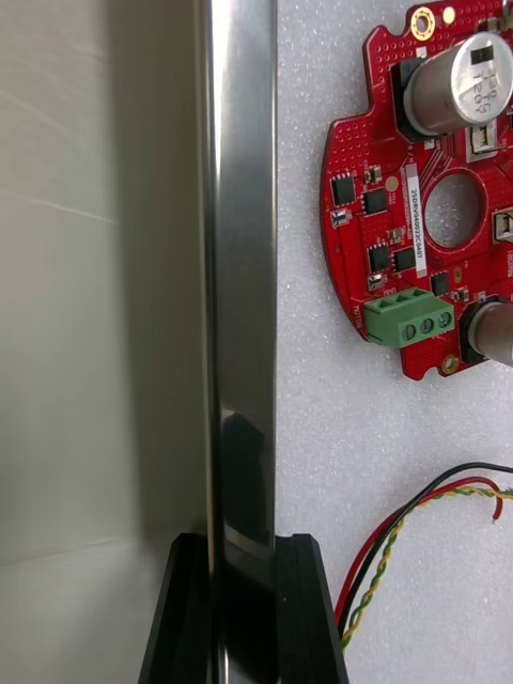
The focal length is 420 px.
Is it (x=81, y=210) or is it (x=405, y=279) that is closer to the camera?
(x=81, y=210)

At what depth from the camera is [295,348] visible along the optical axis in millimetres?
104

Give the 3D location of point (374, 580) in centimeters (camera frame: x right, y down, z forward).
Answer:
(4.2, 7.9, 13.8)

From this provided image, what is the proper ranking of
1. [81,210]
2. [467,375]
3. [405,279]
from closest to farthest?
[81,210], [405,279], [467,375]

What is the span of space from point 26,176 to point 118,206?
0.62 inches

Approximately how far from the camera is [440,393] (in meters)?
0.13

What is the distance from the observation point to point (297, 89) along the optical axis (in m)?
0.09

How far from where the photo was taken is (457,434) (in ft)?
0.46

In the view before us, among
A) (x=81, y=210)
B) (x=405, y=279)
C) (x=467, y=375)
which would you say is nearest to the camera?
(x=81, y=210)

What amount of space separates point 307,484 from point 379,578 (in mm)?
54

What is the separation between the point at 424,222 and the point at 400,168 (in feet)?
0.06

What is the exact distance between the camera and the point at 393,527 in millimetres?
135

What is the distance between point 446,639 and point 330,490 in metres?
0.10

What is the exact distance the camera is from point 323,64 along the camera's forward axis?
0.09 meters

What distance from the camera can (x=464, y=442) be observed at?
143mm

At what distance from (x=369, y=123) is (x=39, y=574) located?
124 millimetres

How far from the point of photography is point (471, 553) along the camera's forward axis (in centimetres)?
16.1

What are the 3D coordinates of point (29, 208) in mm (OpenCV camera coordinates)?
(-38, -23, 73)

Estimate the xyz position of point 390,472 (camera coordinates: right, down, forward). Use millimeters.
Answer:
(44, 41, 130)

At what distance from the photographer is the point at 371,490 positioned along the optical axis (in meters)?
0.13

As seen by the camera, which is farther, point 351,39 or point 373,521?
point 373,521

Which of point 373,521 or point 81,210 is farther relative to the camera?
point 373,521
